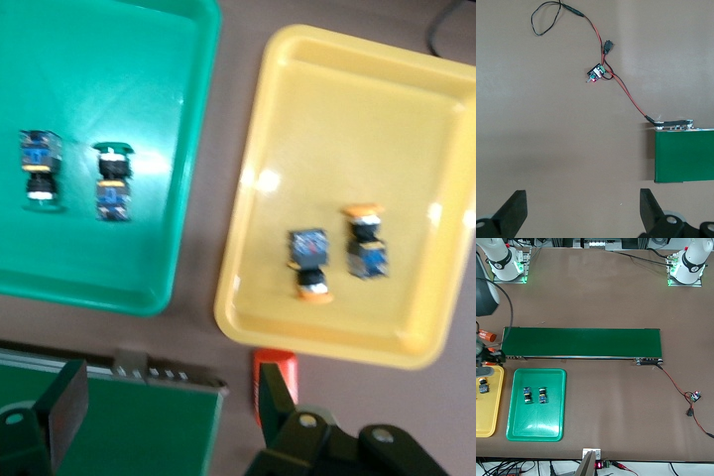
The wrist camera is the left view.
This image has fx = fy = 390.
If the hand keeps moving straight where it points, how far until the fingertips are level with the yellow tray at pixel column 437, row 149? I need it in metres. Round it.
About 0.28 metres
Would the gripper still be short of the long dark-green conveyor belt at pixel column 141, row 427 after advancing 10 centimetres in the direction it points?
Yes
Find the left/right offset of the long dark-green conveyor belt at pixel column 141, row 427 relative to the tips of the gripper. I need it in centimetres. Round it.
Left by 5 centimetres
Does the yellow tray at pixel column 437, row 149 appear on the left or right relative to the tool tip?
Right
